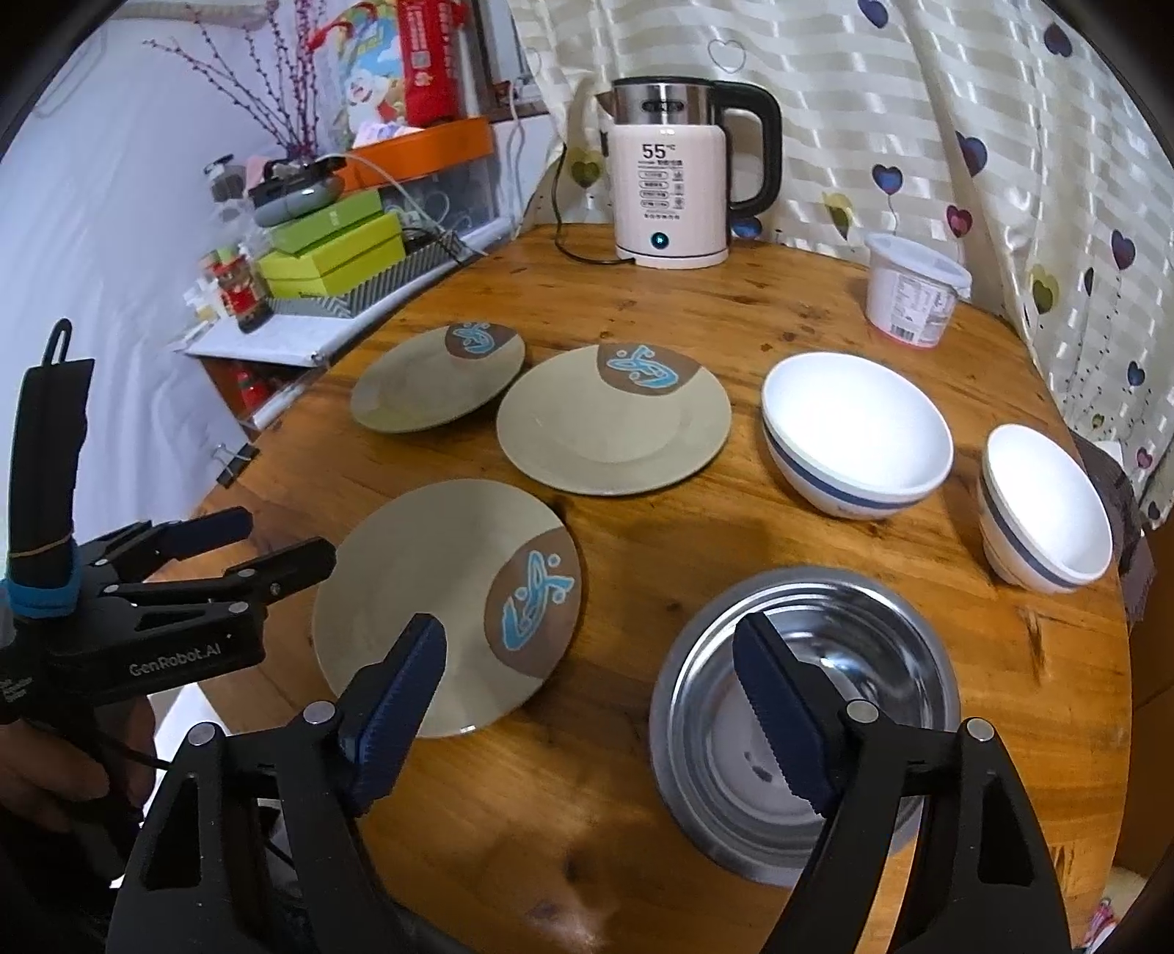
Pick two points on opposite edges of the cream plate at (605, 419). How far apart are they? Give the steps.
True size: about 14.9 cm
Edges: (498, 425), (731, 412)
Apparent size = sqrt((731 - 498)^2 + (425 - 412)^2) = 233 px
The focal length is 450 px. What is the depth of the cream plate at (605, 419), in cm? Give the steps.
Depth = focal length * true size / apparent size = 450 * 14.9 / 233 = 28.8 cm
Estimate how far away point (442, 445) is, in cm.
30.8
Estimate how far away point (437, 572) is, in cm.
23.6
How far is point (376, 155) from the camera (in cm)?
49.3
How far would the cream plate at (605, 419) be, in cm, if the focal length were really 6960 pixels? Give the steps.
Depth = focal length * true size / apparent size = 6960 * 14.9 / 233 = 445.1 cm
